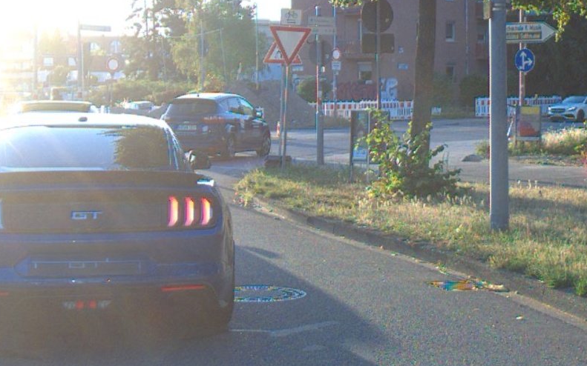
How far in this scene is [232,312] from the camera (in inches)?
310

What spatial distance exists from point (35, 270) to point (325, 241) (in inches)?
256

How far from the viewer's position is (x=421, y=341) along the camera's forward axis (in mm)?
7579

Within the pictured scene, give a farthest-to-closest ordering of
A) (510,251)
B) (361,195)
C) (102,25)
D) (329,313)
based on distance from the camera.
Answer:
1. (102,25)
2. (361,195)
3. (510,251)
4. (329,313)

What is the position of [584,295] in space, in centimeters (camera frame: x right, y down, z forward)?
(212, 78, 870)

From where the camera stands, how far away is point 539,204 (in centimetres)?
1559

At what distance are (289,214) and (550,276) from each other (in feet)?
22.8

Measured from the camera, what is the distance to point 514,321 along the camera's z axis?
8.27 m

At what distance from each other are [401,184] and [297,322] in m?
9.19

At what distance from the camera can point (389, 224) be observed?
511 inches

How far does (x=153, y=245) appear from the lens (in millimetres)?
6935

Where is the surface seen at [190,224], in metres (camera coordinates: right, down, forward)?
(-0.60, 0.23, 7.07)

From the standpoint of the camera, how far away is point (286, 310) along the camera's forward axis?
871cm

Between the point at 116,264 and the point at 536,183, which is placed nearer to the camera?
the point at 116,264

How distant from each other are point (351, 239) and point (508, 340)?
18.6 feet

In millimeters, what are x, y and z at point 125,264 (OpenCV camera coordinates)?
(-951, 440, 6957)

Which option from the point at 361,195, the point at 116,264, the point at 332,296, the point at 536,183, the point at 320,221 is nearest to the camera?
the point at 116,264

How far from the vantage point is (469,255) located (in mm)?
10828

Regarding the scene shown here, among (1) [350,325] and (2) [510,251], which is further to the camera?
(2) [510,251]

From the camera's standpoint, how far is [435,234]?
1213 centimetres

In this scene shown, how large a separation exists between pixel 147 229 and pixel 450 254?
4691mm

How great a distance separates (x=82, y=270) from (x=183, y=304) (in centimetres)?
74

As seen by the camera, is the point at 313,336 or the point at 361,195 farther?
the point at 361,195
